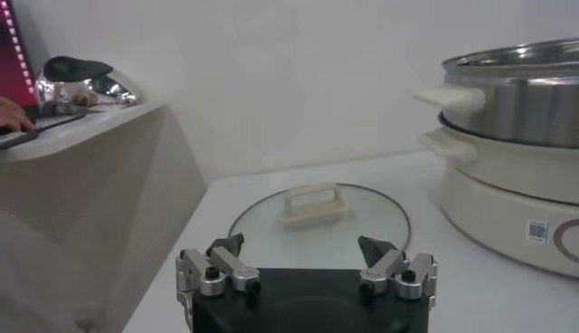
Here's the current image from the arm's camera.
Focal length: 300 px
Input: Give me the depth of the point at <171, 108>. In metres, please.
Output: Around 0.664 metres.
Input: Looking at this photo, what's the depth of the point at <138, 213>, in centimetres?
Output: Around 75.8 centimetres.
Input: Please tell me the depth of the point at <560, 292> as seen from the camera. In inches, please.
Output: Around 11.6 inches.
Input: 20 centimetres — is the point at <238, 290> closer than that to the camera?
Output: Yep.
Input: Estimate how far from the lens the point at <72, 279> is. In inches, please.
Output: Around 32.8 inches.
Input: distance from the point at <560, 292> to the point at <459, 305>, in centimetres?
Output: Around 9.9 centimetres.
